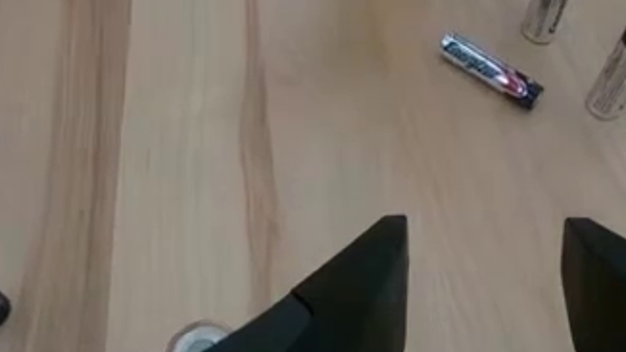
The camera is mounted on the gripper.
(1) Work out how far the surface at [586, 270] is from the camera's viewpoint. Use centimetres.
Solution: Estimated at 8.7 centimetres.
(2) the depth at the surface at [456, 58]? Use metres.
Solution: Estimated at 0.229 metres.
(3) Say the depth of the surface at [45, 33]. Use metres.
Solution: Roughly 0.240 metres from the viewpoint.
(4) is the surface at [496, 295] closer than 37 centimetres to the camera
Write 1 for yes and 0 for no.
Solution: 1
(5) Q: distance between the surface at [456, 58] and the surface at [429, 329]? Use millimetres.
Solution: Roughly 104 millimetres in a straight line.
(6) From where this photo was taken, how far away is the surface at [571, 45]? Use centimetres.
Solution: 24.1 centimetres.
